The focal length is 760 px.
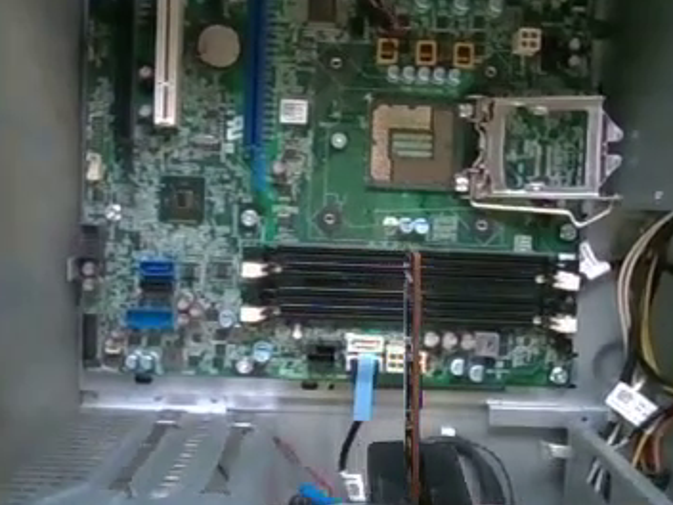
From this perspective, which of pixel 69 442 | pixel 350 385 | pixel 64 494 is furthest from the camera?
pixel 350 385

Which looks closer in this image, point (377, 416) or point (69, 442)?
point (69, 442)

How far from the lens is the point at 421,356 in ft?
1.200

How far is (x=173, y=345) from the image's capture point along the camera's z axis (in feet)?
1.234

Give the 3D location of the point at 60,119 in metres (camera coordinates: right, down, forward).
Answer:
(-0.125, -0.060, 0.346)

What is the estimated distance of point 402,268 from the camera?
0.367 metres

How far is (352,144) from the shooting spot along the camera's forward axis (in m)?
0.369

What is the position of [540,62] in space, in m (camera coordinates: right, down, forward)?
(0.099, -0.093, 0.366)

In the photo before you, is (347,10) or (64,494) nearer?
(64,494)

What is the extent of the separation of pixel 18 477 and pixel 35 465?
0.015 meters

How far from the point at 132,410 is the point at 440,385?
0.509 feet

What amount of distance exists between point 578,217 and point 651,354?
0.079m

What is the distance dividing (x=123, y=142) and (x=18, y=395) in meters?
0.129

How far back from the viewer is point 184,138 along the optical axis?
369mm

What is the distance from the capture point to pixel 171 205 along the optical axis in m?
0.371

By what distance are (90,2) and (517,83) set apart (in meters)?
0.208

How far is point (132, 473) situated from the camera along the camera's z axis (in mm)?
294

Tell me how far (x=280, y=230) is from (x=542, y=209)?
12.7 centimetres

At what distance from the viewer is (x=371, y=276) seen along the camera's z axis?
36.9 centimetres

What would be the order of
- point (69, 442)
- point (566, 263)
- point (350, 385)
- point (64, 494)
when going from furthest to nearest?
point (350, 385) → point (566, 263) → point (69, 442) → point (64, 494)

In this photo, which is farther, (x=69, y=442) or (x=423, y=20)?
(x=423, y=20)

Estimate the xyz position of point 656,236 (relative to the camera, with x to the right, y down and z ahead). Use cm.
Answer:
(15.6, -0.8, 36.4)

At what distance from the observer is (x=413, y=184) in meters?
0.367
